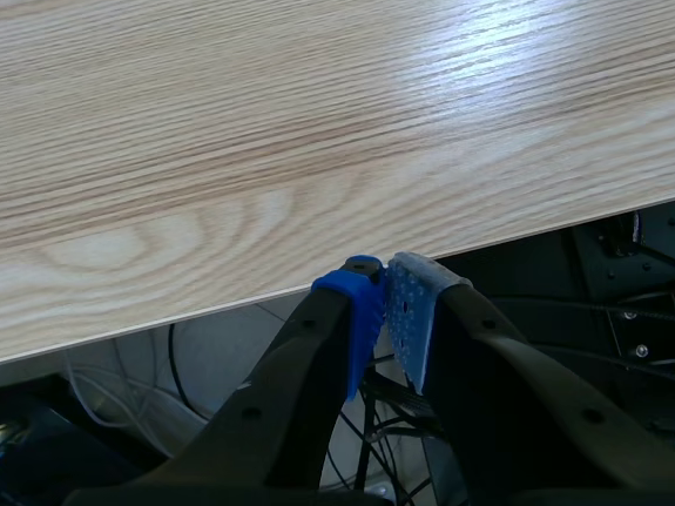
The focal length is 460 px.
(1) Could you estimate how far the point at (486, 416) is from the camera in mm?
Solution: Depth: 84 millimetres.
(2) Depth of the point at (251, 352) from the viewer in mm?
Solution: Somewhere near 908 millimetres.
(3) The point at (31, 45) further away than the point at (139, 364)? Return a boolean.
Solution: false
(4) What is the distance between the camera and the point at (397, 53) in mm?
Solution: I'd estimate 161 millimetres.
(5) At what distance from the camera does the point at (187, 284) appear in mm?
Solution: The point at (187, 284) sits about 156 millimetres away.
